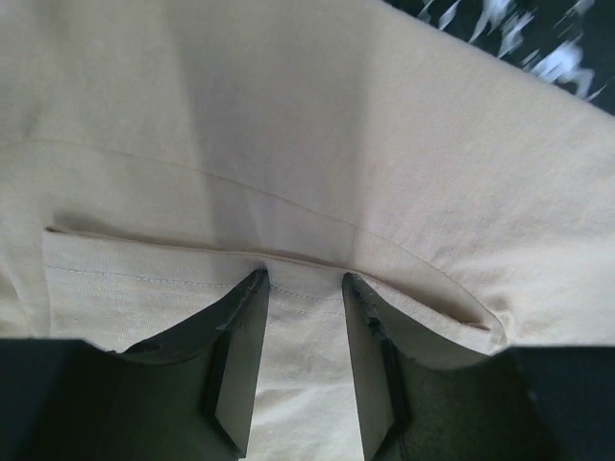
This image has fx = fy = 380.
From the camera's viewpoint, is the point at x=35, y=271 closer in than the point at x=295, y=347? Write 1 for yes and 0 for no.
Answer: 1
What's the spatial distance between the point at x=295, y=347 and the point at x=76, y=73 (inches)? Round it. Answer in a sentence.
Answer: The estimated distance from the point at x=76, y=73 to the point at x=295, y=347 is 5 inches.
How far is the point at x=368, y=280 from me, looking through this camera (inches)? Round it. Answer in a sentence.
Answer: The z-distance from the camera to the point at x=368, y=280 is 6 inches.
Quick one: depth of the point at x=344, y=84 (inches)? Round it. Answer in a sentence.
Answer: The depth of the point at x=344, y=84 is 5 inches.
Could you check which is nearer to the camera, the point at x=230, y=254 or the point at x=76, y=73? Answer in a sentence.
Answer: From the camera's viewpoint, the closer of the point at x=230, y=254 and the point at x=76, y=73 is the point at x=76, y=73.
how far away is the point at x=479, y=209 from the camera in this shot
Answer in inches. Round it. Answer in a sentence.
Answer: In this image, the depth of the point at x=479, y=209 is roughly 6 inches.
